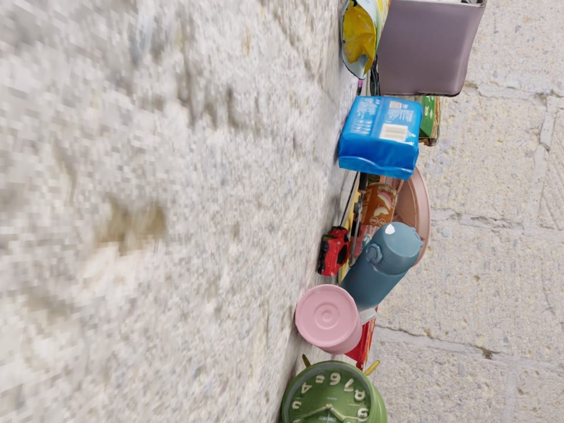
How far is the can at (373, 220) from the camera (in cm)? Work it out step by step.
Edges: (380, 175), (357, 257)
True size across the view ≈ 14.0 cm
Size in pixels = √((380 − 357)² + (257 − 175)²) = 85 px
Focal length ≈ 540 px
Depth = focal length × true size / size in pixels = 540 × 14.0 / 85 = 88.9 cm
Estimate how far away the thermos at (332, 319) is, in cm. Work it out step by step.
Edges: (330, 284), (330, 354)
True size across the view ≈ 8.4 cm
Size in pixels = 354 − 284 = 70 px
Depth = focal length × true size / size in pixels = 540 × 8.4 / 70 = 64.8 cm
